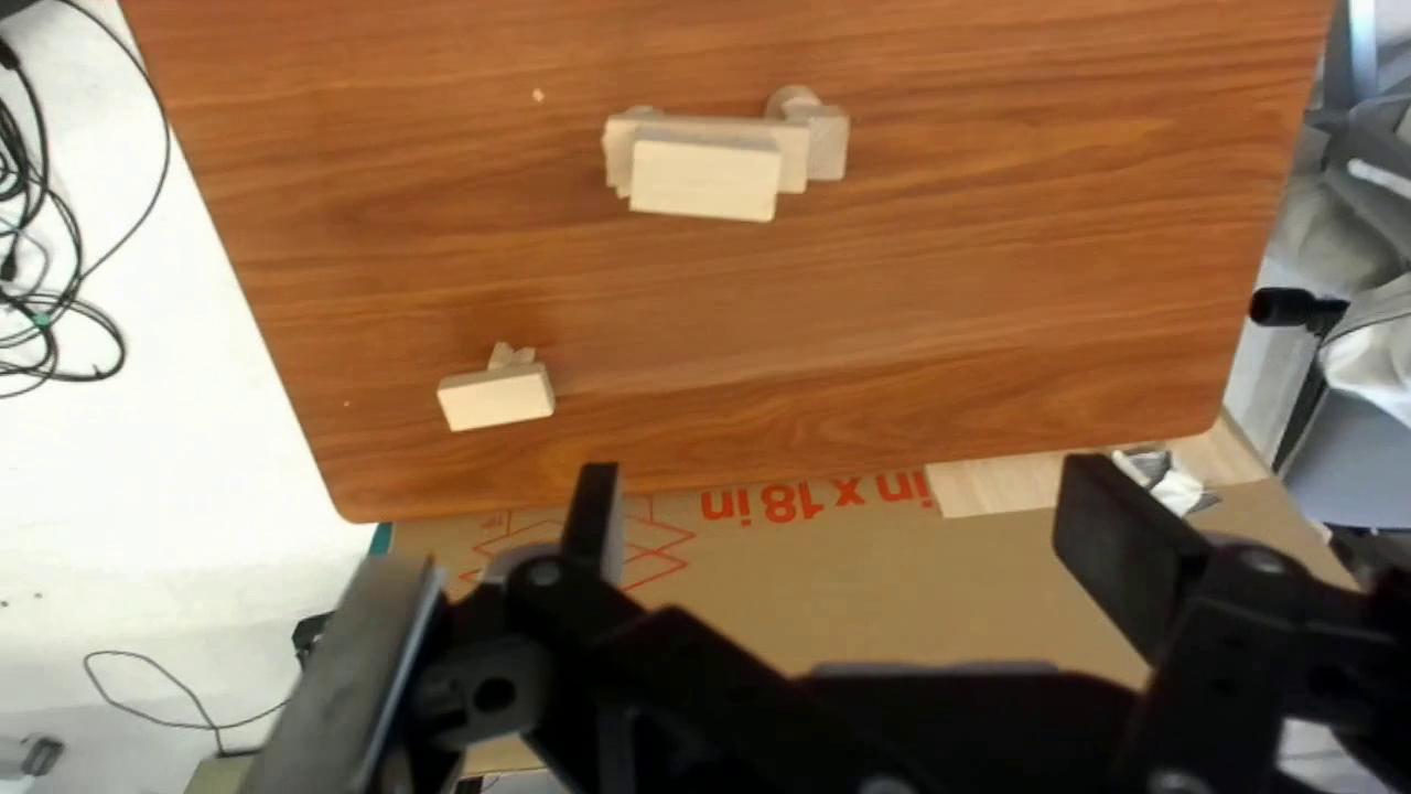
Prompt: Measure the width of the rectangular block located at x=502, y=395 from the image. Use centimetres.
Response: 3.1 cm

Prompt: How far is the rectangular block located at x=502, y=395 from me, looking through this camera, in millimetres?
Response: 448 mm

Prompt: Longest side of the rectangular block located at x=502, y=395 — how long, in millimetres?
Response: 62 mm

